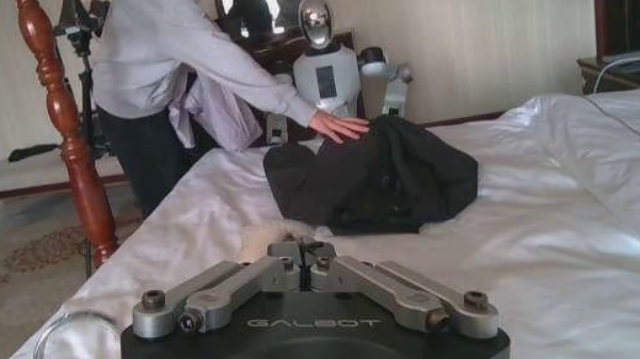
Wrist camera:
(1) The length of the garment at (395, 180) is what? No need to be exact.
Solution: 18 inches.
